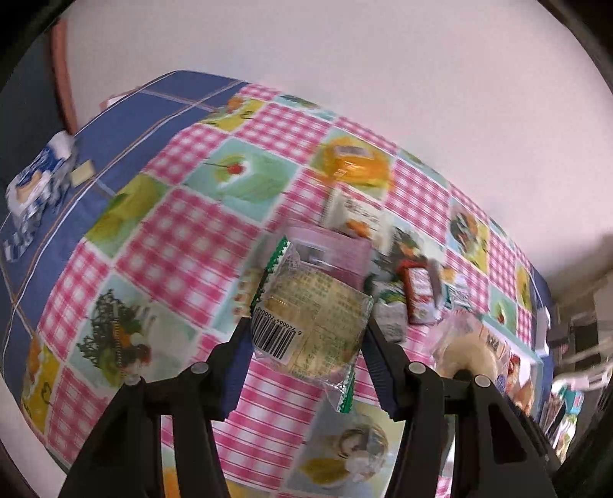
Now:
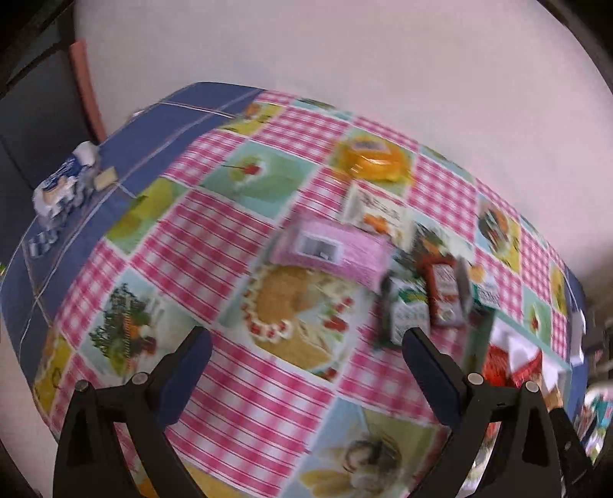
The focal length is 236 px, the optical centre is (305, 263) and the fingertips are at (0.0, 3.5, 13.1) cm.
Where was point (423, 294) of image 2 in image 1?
[401, 295]
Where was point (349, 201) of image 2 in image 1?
[332, 205]
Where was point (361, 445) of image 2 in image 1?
[351, 433]
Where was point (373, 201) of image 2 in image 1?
[355, 206]
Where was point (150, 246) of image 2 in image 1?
[135, 248]
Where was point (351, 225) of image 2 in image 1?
[336, 229]
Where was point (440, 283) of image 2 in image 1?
[416, 285]
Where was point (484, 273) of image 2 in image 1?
[455, 274]
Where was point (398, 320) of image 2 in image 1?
[379, 319]
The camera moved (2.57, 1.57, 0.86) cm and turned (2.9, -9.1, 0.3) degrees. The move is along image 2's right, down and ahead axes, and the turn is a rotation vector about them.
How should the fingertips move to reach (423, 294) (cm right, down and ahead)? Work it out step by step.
Match in image 1: (401, 295)
Lens distortion: too large to triangulate
Estimated depth ≈ 20.8 cm
Right of the camera ≈ 11.5 cm
Down from the camera ≈ 3.1 cm
From the fingertips = (right, down, depth) - fingertips = (11.5, 3.1, 20.8) - (0.0, 3.5, 13.1) = (11.5, -0.4, 7.7) cm
Would the fingertips close on that exact spot? no
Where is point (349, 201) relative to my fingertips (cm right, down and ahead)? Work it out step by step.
Match in image 1: (332, 205)
Lens distortion: small
With the camera's turn undone = (332, 205) rotated by (-2.9, 9.1, -0.3) degrees = (370, 216)
Parallax in x = 370 - 349 = 21 px
Pixels from centre = 370 - 305 = 65 px
Depth = (focal length × move right - pixels from centre × move ahead) / parallax = (236 × 2.57 - 65 × 0.86) / 21 = (606.52 - 55.9) / 21 = 550.62 / 21 = 26.2 cm
Right of the camera ≈ 5.1 cm
Down from the camera ≈ -7.1 cm
From the fingertips = (right, down, depth) - fingertips = (5.1, -7.1, 26.2) - (0.0, 3.5, 13.1) = (5.1, -10.6, 13.1) cm
Would the fingertips close on that exact spot? no
